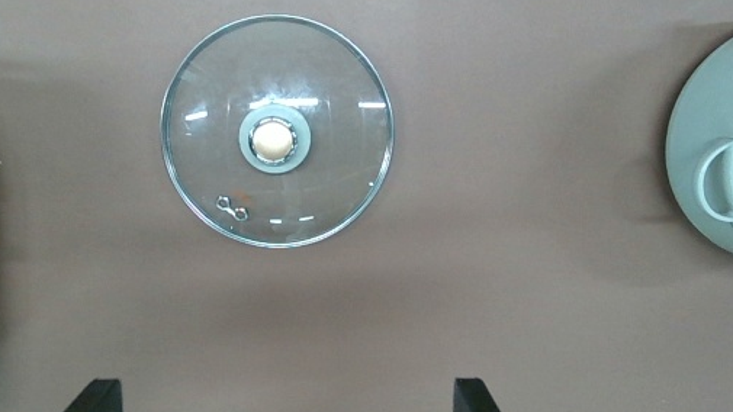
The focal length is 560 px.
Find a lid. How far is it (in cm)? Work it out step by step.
Location: (277, 122)
Opposite edges: (161, 131), (392, 131)
Size in pixels = 392 - 161 = 231 px
Physical size ≈ 23.8 cm
Depth = focal length * physical size / size in pixels = 560 * 23.8 / 231 = 57.7 cm
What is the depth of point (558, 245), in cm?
60.5
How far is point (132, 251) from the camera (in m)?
0.600
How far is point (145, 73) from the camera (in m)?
0.572
